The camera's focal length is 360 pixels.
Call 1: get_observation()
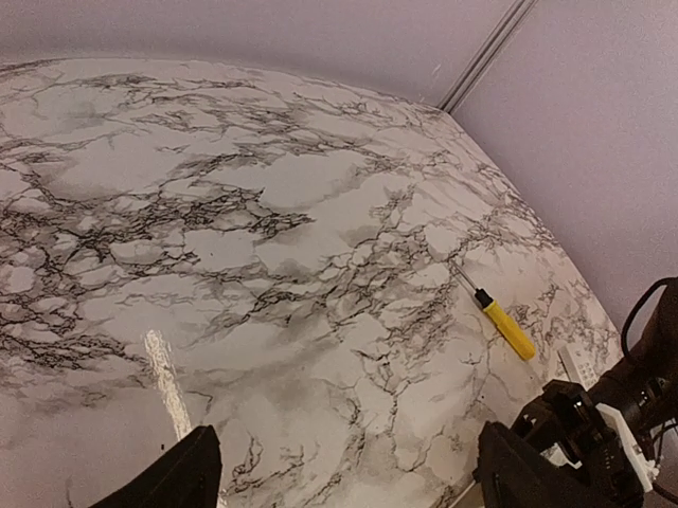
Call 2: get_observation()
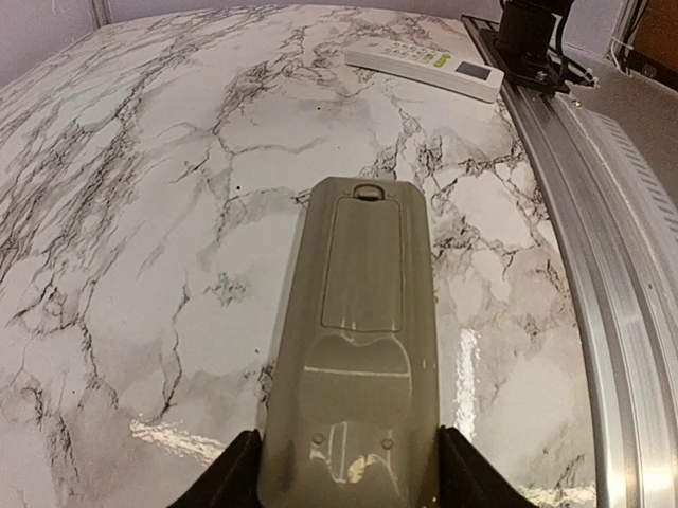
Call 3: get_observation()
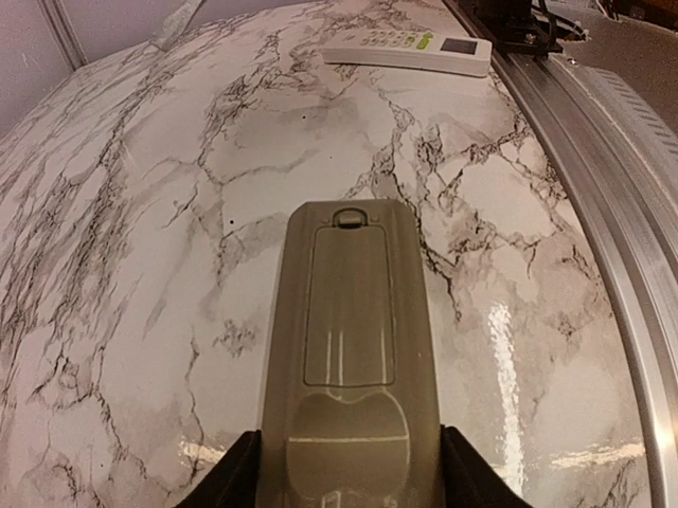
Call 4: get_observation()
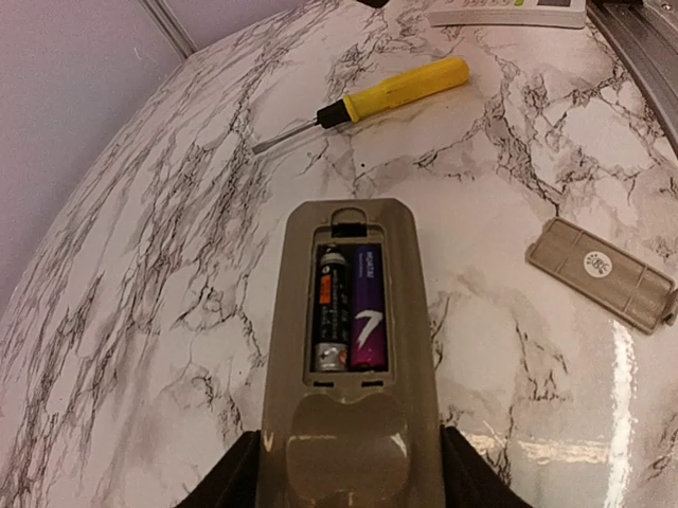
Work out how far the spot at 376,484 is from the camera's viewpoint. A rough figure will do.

That's 3 in.

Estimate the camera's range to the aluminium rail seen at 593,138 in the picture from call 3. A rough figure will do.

The camera is 7 in from the aluminium rail seen at 593,138 in the picture from call 3.

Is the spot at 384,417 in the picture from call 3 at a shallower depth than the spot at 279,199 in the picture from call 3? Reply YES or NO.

YES

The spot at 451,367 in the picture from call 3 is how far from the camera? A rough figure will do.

That's 4 in.

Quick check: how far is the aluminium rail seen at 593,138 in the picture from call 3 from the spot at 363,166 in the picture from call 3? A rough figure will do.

I get 6 in.

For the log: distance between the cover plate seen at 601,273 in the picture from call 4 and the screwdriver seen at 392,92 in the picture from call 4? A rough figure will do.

~6 in

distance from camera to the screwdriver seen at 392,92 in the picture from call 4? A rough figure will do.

Looks like 8 in.

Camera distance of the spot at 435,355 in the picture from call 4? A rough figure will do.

About 5 in from the camera.

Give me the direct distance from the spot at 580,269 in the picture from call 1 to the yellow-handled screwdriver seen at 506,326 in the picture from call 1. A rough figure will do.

Around 17 in.

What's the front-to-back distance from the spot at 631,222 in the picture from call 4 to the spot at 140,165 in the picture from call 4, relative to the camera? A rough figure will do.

10 in.

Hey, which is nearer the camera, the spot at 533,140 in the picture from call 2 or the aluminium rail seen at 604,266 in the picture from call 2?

The aluminium rail seen at 604,266 in the picture from call 2 is nearer.

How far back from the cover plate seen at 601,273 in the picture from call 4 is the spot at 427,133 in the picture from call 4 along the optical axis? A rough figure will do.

Depth difference is 3 in.

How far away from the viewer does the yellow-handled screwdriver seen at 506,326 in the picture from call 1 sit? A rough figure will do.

Looks like 14 in.

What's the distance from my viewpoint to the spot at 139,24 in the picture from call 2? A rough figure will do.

Roughly 18 in from the viewpoint.

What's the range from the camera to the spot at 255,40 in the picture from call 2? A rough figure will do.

Roughly 13 in from the viewpoint.

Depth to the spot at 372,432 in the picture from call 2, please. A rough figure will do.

The camera is 3 in from the spot at 372,432 in the picture from call 2.

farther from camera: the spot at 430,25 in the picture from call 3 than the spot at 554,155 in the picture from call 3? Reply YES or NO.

YES

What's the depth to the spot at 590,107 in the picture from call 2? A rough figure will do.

11 in or so.

